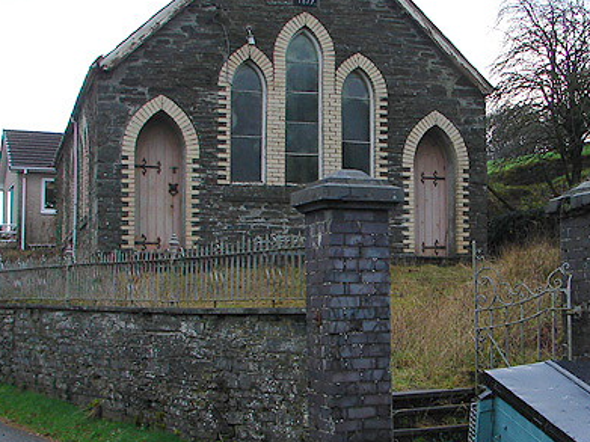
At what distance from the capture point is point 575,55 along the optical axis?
25277mm

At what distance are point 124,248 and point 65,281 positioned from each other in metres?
2.62

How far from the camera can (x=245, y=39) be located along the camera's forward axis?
18245 mm

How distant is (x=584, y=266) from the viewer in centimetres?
909

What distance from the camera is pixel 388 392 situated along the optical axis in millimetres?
8099

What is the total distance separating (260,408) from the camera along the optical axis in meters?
9.25

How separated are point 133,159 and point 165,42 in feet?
8.30

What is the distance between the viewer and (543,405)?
6.39 metres

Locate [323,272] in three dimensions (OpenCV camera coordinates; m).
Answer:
(0.28, 0.49, 8.12)

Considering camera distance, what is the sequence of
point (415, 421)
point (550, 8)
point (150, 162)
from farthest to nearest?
point (550, 8), point (150, 162), point (415, 421)

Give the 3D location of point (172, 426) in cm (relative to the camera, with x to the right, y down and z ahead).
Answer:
(-152, 257, 1076)

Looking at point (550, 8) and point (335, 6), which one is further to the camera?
point (550, 8)

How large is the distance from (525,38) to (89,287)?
17.3 metres

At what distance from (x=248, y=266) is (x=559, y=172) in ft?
72.7

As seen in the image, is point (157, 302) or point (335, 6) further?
point (335, 6)

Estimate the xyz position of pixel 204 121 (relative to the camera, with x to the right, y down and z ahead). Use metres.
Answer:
(-1.89, -2.09, 17.94)

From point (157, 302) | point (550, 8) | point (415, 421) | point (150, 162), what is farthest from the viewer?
point (550, 8)

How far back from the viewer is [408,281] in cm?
1656

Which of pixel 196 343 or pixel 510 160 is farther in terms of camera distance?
pixel 510 160

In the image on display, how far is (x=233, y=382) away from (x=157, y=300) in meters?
2.16

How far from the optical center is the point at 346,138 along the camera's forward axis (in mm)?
18901

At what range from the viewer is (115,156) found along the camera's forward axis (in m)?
17.3

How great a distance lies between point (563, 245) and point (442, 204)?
10465 millimetres
